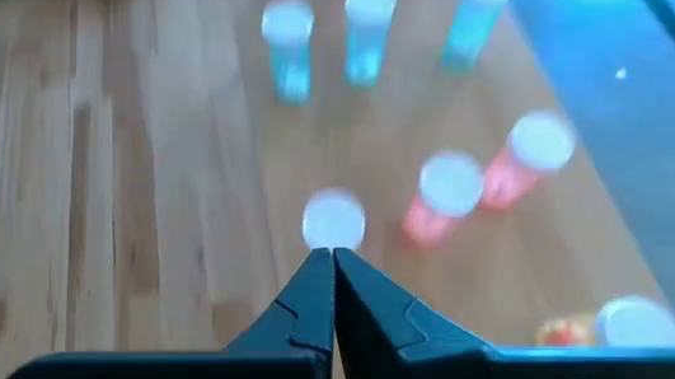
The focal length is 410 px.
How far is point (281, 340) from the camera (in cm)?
6.1
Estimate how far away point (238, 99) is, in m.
0.456
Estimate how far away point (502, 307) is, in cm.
21.5
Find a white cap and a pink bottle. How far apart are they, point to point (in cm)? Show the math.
White cap: pixel (451, 172), depth ≈ 18.0 cm
Pink bottle: pixel (539, 148), depth ≈ 18.2 cm
Offset across the image ≈ 4.1 cm
Depth offset = 18.2 - 18.0 = 0.2 cm
Total distance = sqrt(offset across the image^2 + depth offset^2) = sqrt(4.1^2 + 0.2^2) = 4.1 cm
